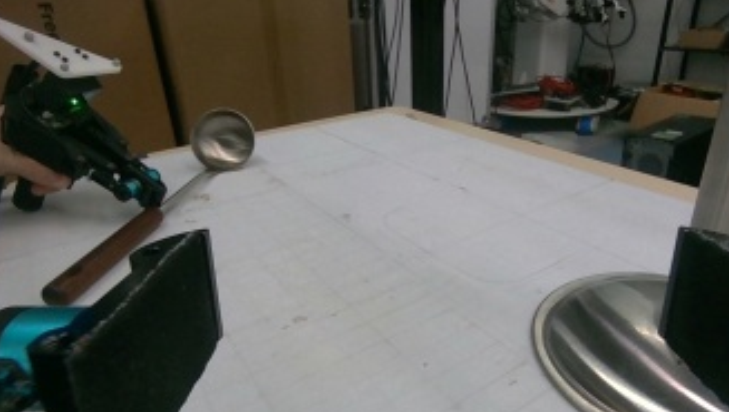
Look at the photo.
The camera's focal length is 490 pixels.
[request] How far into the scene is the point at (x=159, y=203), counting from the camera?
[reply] From where the picture was taken, the point at (x=159, y=203) is about 43.4 cm away.
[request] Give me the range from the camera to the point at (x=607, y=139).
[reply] Along the camera's viewing axis, the point at (x=607, y=139) is 295.8 cm out.
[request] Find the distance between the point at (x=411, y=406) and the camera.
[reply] From the look of it, the point at (x=411, y=406) is 21.7 cm from the camera.
